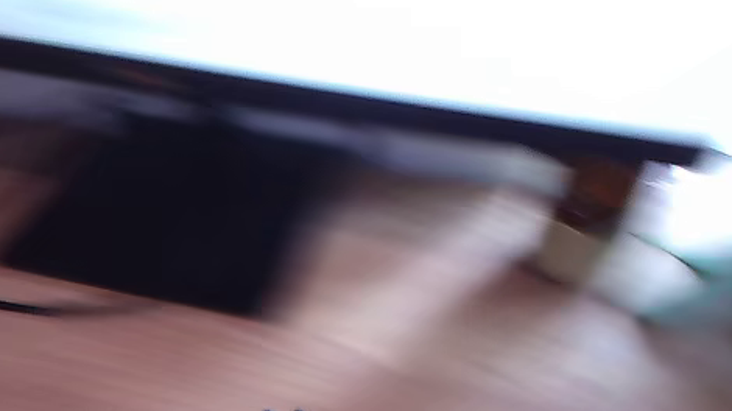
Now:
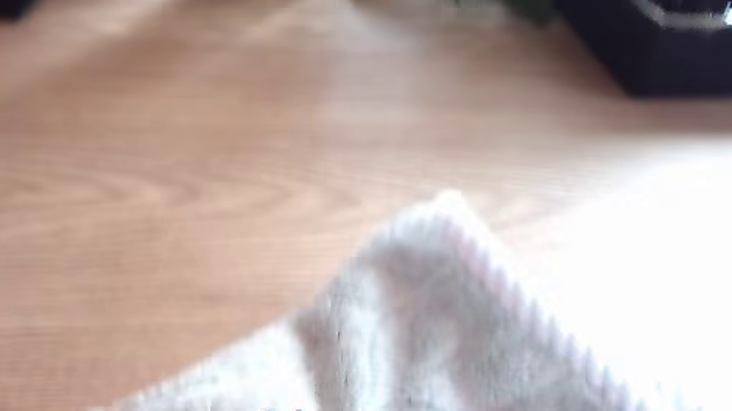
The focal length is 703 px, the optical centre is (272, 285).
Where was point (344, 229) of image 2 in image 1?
out of view
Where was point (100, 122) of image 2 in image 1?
out of view
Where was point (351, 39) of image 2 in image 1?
[644, 407]
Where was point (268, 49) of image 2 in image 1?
[552, 410]
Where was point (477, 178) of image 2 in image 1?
out of view
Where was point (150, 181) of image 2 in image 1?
out of view
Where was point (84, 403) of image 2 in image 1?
out of view
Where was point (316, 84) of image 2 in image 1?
out of view
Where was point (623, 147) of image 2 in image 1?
out of view
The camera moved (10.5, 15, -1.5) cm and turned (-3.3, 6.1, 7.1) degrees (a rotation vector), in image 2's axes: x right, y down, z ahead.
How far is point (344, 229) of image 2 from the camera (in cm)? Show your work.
In image 1: out of view, so can't triangulate
Depth by eye ≈ 27.1 cm
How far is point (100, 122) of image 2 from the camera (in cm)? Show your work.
In image 1: out of view, so can't triangulate
Depth by eye ≈ 32.5 cm
